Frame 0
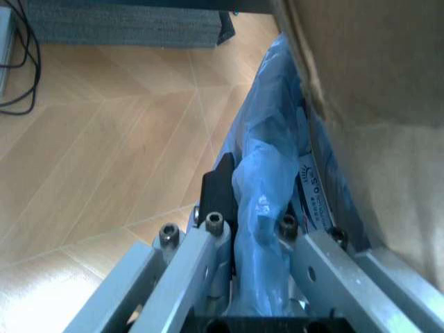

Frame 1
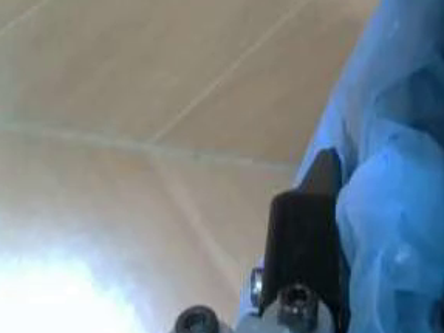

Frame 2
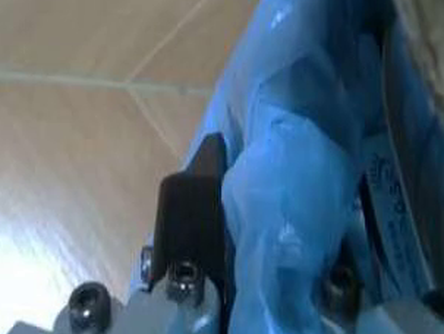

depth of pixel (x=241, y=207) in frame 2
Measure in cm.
10.6
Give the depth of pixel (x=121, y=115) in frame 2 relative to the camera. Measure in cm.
30.8
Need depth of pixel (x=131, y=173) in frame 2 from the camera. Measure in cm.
30.0
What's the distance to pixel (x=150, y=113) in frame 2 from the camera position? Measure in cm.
31.2
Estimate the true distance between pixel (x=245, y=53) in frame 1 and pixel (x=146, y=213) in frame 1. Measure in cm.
13.6
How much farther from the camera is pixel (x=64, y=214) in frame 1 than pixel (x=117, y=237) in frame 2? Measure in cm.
11.7
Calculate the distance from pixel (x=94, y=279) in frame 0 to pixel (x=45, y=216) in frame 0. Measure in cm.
20.7
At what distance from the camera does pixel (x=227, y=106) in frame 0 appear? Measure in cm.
104.5
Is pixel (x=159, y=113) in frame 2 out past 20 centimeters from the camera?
yes
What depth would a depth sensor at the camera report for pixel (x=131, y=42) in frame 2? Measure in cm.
32.0
